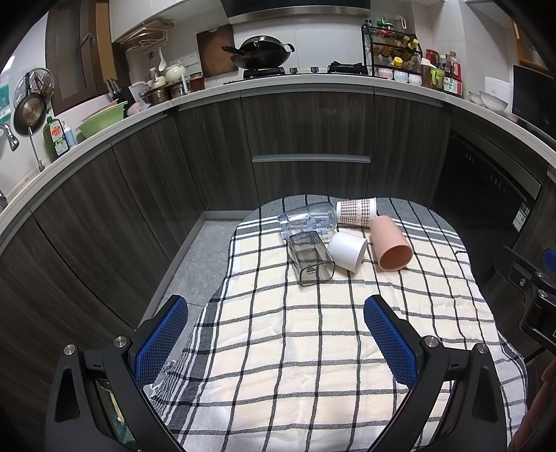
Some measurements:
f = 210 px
[INFO] viewer distance to pixel (365, 122): 32 inches.
[INFO] sensor-to-pixel (390, 207) distance: 21 inches.
[INFO] shallower of pixel (386, 240) and pixel (276, 136): Pixel (386, 240).
[INFO] direct distance pixel (422, 130)–pixel (390, 207): 24 inches.
[INFO] straight-line distance pixel (365, 122) to pixel (260, 138): 20 inches.
[INFO] distance camera to pixel (260, 138): 38 inches.
[INFO] distance from camera to pixel (422, 130): 30 inches.
